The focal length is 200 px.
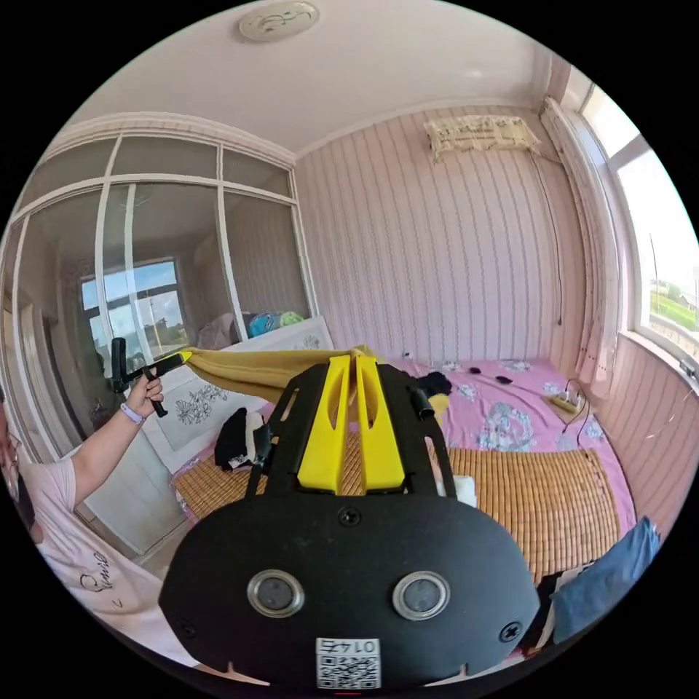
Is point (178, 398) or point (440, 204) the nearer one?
point (178, 398)

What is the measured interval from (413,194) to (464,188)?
0.45m

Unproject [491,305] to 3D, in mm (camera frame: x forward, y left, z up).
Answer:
(1559, -1268, 479)

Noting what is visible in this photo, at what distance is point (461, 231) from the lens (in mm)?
1397

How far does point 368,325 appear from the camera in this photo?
2185 mm

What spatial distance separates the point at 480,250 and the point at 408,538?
2.00 m

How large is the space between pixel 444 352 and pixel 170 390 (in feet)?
7.46

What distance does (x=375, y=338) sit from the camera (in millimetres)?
2220

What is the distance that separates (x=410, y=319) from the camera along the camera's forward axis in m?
1.96

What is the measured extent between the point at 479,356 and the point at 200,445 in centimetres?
242.4

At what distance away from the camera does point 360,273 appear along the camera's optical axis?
1.96m

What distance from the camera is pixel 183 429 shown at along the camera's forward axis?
3.192 feet

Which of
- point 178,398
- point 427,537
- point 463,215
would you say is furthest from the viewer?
point 463,215

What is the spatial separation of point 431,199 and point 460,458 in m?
1.90

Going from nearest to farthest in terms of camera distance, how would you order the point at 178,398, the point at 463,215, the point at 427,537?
the point at 427,537 → the point at 178,398 → the point at 463,215

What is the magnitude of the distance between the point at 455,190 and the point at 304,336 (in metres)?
1.90

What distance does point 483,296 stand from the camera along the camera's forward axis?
1.56 m

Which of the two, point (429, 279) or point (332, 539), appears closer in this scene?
point (332, 539)

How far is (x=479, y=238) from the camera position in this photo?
1.36m

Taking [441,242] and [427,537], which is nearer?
[427,537]

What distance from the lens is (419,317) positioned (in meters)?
1.91

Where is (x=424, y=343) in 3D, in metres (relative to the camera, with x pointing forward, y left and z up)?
(1.997, -0.747, 0.156)

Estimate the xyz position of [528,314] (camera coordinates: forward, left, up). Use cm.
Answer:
(141.0, -160.3, 39.4)
